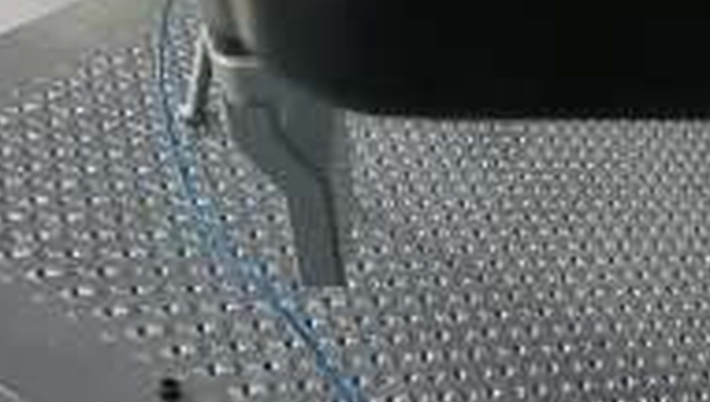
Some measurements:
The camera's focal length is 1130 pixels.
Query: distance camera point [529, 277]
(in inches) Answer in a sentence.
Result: It's 26.3 inches away.
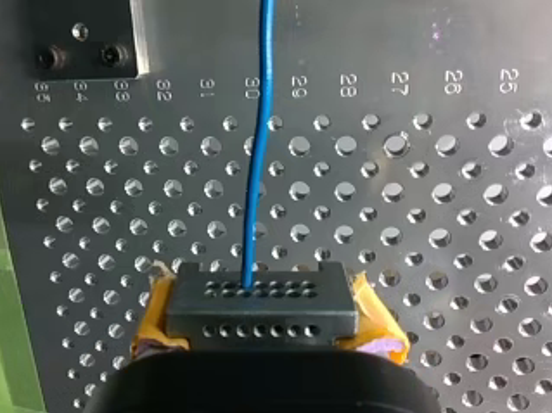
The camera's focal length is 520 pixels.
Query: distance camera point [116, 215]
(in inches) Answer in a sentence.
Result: It's 10.0 inches away.
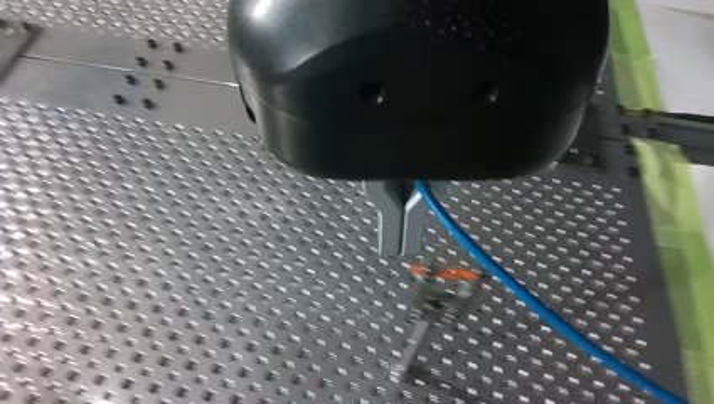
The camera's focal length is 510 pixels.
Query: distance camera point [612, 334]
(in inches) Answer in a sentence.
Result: It's 16.7 inches away.
